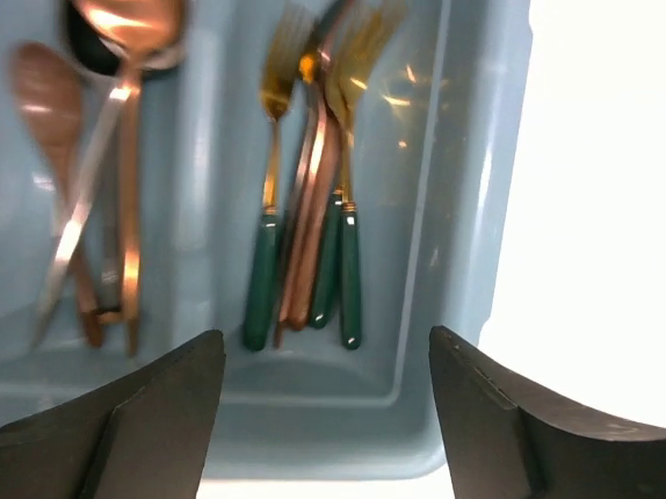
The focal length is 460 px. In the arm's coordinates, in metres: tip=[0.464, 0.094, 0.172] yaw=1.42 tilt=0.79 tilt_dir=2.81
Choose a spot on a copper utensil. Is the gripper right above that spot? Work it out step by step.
Copper utensil: at (46, 89)
Going straight down, the gripper lands at: (296, 290)
Gap right in the picture ≈ -0.122 m
Gap up in the picture ≈ 0.105 m
Picture right, in the arm's axes = (cos(yaw), sin(yaw)) = (cos(1.42), sin(1.42)) = (0.150, 0.989)
Picture up, in the arm's axes = (-sin(yaw), cos(yaw)) = (-0.989, 0.150)
Move = gap right · picture right + gap up · picture up = -0.122 · (0.150, 0.989) + 0.105 · (-0.989, 0.150) = (-0.122, -0.105) m
Target = tip + move = (0.464, 0.094) + (-0.122, -0.105) = (0.342, -0.011) m
Distance to move = √((-0.122)² + (-0.105)²) = 0.161 m
Lined up (within 0.02 m)? 0.161 ≥ 0.02, so no
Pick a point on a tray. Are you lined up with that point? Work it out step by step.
Tray: at (312, 409)
Going straight down, the gripper lands at: (296, 290)
Gap right in the picture ≈ 0.004 m
Gap up in the picture ≈ -0.058 m
Picture right, in the arm's axes = (cos(yaw), sin(yaw)) = (cos(1.42), sin(1.42)) = (0.150, 0.989)
Picture up, in the arm's axes = (-sin(yaw), cos(yaw)) = (-0.989, 0.150)
Move = gap right · picture right + gap up · picture up = 0.004 · (0.150, 0.989) + (-0.058) · (-0.989, 0.150) = (0.058, -0.005) m
Target = tip + move = (0.464, 0.094) + (0.058, -0.005) = (0.522, 0.089) m
Distance to move = √(0.058² + (-0.005)²) = 0.058 m
Lined up (within 0.02 m)? 0.058 ≥ 0.02, so no
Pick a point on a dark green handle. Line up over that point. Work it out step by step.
Dark green handle: at (259, 315)
Going straight down, the gripper lands at: (296, 290)
Gap right in the picture ≈ -0.023 m
Gap up in the picture ≈ -0.015 m
Picture right, in the arm's axes = (cos(yaw), sin(yaw)) = (cos(1.42), sin(1.42)) = (0.150, 0.989)
Picture up, in the arm's axes = (-sin(yaw), cos(yaw)) = (-0.989, 0.150)
Move = gap right · picture right + gap up · picture up = -0.023 · (0.150, 0.989) + (-0.015) · (-0.989, 0.150) = (0.011, -0.025) m
Target = tip + move = (0.464, 0.094) + (0.011, -0.025) = (0.475, 0.069) m
Distance to move = √(0.011² + (-0.025)²) = 0.027 m
Lined up already (within 0.02 m)? 0.027 ≥ 0.02, so no
